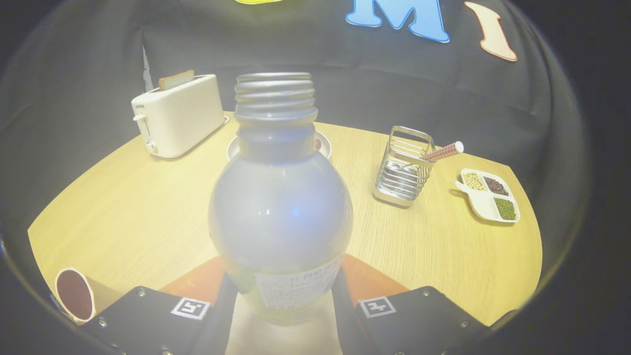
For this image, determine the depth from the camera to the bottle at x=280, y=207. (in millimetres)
70 millimetres
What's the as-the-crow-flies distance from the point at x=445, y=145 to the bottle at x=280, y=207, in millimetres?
688 millimetres
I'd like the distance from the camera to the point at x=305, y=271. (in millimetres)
77 millimetres
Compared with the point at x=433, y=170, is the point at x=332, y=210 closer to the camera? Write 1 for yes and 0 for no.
1
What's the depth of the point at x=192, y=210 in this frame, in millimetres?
284 millimetres
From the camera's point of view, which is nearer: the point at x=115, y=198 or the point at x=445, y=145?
The point at x=115, y=198
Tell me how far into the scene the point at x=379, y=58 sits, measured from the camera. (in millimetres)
487 millimetres
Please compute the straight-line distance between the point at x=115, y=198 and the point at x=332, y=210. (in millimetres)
462 millimetres
